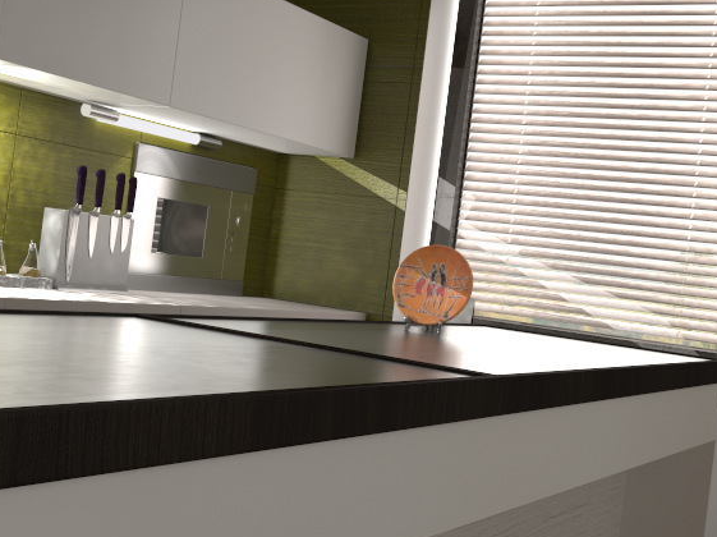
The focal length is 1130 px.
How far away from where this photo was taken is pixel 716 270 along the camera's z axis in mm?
3670

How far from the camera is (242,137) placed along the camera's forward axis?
3.81m

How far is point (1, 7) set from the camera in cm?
260

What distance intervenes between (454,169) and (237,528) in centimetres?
314

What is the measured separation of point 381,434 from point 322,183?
2946 millimetres

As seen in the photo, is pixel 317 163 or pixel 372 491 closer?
pixel 372 491

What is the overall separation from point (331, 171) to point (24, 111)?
4.31ft

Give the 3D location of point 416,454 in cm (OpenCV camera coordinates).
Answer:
(7, 22, 135)

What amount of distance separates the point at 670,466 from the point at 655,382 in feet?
2.32

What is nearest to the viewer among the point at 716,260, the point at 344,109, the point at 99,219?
the point at 99,219

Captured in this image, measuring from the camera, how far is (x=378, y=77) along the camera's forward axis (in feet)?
13.4

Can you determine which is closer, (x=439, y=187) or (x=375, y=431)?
(x=375, y=431)

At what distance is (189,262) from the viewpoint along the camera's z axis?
3.84 metres

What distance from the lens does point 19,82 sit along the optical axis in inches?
119

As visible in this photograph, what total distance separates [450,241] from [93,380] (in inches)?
123

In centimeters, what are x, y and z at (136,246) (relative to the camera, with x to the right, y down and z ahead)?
(-71, -7, 359)

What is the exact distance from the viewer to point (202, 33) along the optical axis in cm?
326

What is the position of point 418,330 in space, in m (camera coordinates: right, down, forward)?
(0.13, 0.14, 2.51)

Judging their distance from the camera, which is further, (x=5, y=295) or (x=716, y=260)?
(x=716, y=260)

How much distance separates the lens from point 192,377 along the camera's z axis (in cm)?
113

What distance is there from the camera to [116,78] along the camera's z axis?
9.73 feet

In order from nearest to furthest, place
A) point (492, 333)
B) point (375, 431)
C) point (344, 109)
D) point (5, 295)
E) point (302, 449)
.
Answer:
point (302, 449), point (375, 431), point (5, 295), point (492, 333), point (344, 109)

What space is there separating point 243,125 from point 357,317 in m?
0.86
